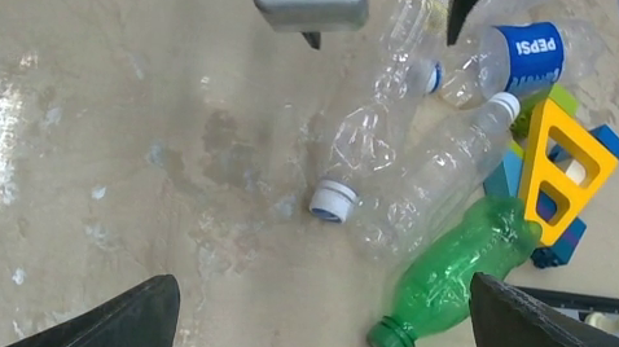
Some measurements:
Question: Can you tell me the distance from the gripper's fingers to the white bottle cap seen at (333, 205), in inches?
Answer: Around 8.8 inches.

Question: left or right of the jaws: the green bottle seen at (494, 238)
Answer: Right.

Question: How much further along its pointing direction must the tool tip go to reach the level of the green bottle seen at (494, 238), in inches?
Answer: Around 6.3 inches.

